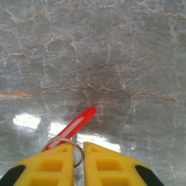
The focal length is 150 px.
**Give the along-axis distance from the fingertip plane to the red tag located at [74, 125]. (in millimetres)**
roughly 19 mm

